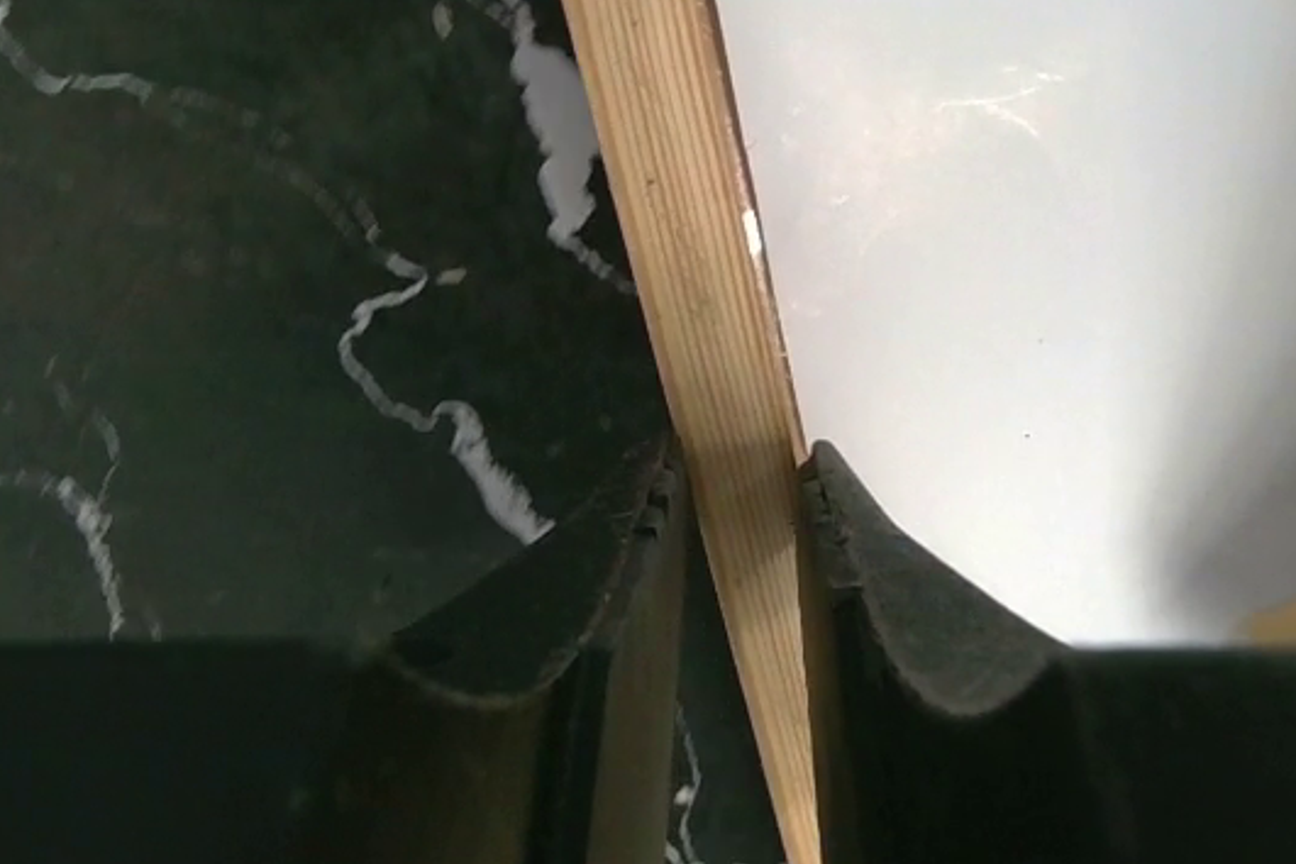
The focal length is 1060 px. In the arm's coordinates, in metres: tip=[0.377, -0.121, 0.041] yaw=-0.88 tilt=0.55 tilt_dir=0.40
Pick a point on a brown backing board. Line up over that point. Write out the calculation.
Brown backing board: pixel (691, 154)
Going straight down, the gripper lands at: (737, 455)
Offset right in the picture ≈ -0.006 m
Offset up in the picture ≈ 0.043 m
Picture right, in the arm's axes = (cos(yaw), sin(yaw)) = (cos(-0.88), sin(-0.88)) = (0.637, -0.771)
Picture up, in the arm's axes = (-sin(yaw), cos(yaw)) = (0.771, 0.637)
Move = offset right * picture right + offset up * picture up = -0.006 * (0.637, -0.771) + 0.043 * (0.771, 0.637) = (0.029, 0.032) m
Goal = tip + move = (0.377, -0.121) + (0.029, 0.032) = (0.406, -0.089) m
Distance to move = sqrt(0.029^2 + 0.032^2) = 0.043 m
Lined up before the move (within 0.02 m)? 0.043 >= 0.02, so no
